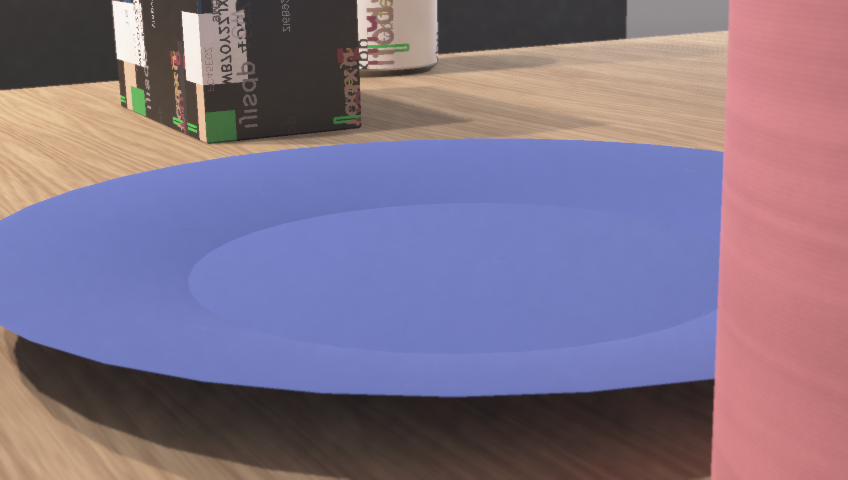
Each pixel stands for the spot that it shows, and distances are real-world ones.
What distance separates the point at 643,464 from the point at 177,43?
353 mm

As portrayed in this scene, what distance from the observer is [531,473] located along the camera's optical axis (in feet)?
0.61

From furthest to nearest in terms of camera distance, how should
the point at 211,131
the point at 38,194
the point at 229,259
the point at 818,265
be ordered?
the point at 211,131 → the point at 38,194 → the point at 229,259 → the point at 818,265

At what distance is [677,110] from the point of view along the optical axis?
0.54 metres

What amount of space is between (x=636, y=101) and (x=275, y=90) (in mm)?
177

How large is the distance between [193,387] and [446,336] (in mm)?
48

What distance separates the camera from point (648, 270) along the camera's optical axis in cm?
27.7

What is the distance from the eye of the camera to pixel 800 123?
4.76 inches

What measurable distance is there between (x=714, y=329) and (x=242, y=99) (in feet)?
0.99

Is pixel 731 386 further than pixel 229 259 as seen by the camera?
No

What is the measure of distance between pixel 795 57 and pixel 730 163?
0.80 inches

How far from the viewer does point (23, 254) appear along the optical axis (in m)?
0.27

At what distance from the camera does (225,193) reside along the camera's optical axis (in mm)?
337

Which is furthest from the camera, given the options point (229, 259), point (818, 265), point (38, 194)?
point (38, 194)

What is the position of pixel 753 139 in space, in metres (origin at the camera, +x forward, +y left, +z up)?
(0.130, -0.035, 0.011)

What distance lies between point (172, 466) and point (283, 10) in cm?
31.7

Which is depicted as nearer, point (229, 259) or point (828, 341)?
point (828, 341)

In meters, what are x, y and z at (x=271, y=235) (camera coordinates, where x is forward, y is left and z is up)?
(0.316, 0.039, 0.001)

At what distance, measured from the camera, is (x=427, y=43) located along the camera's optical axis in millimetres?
691

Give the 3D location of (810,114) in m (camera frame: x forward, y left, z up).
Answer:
(0.119, -0.038, 0.012)

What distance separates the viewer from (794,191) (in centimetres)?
12.3

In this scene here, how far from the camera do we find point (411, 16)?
0.68 metres
